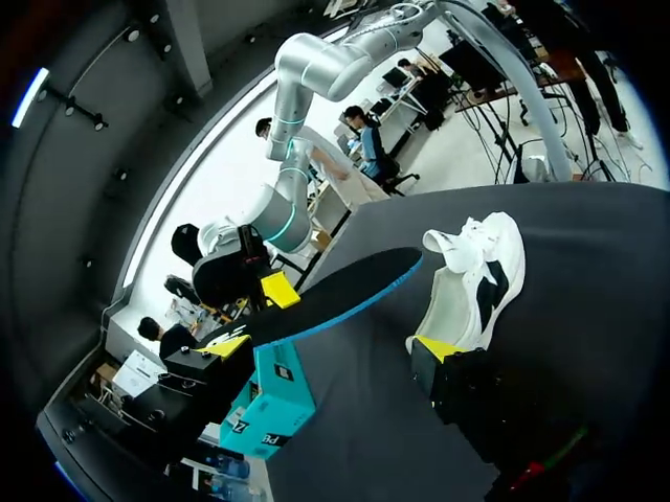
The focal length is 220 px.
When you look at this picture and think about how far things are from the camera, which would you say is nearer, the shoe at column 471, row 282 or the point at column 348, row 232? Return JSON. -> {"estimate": "shoe at column 471, row 282"}
